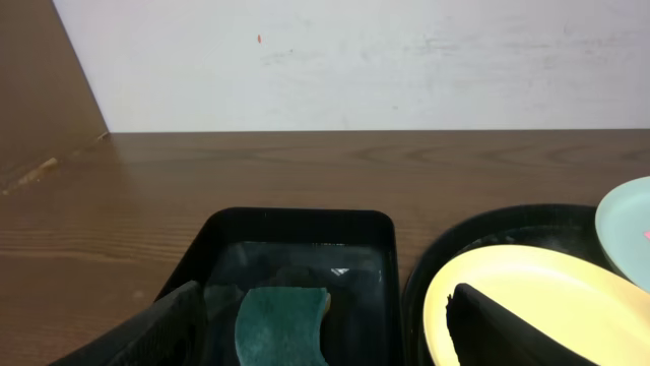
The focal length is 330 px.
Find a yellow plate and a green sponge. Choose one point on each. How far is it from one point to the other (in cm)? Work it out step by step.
Yellow plate: pixel (574, 300), depth ≈ 27.3 cm
Green sponge: pixel (280, 314), depth ≈ 24.8 cm
Offset in the image plane ≈ 24.2 cm
Depth offset = 27.3 - 24.8 = 2.5 cm
Distance = √(offset in the image plane² + depth offset²) = √(24.2² + 2.5²) = 24.3 cm
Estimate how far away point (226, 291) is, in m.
0.307
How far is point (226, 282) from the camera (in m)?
0.317
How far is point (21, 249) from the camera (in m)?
0.379
